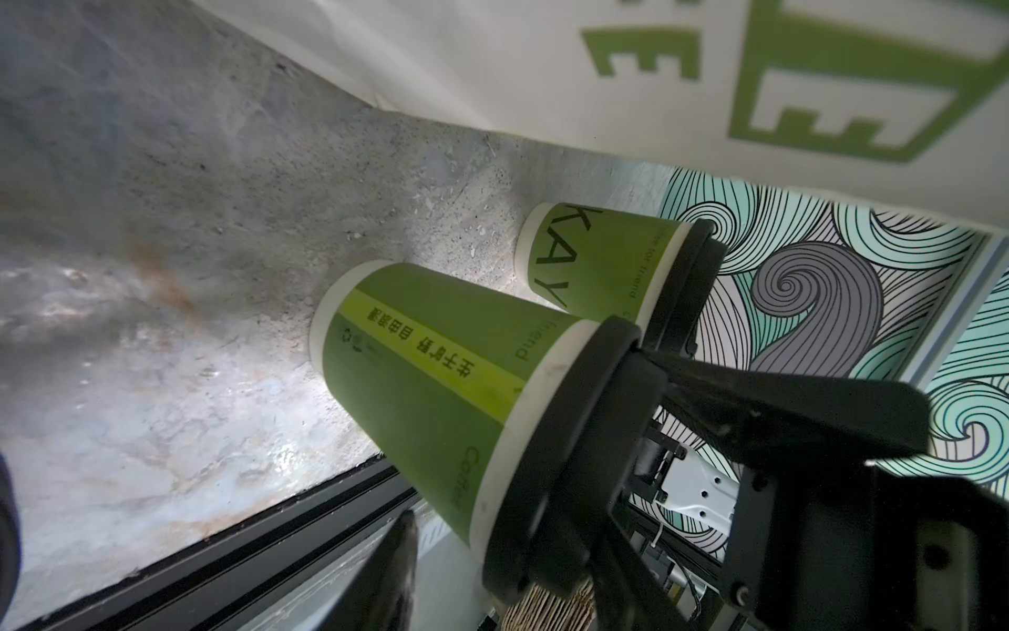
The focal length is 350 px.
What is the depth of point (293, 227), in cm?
11.9
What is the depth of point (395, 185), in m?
0.147
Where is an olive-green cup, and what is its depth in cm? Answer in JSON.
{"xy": [604, 261], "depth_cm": 22.2}
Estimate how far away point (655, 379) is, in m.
0.096
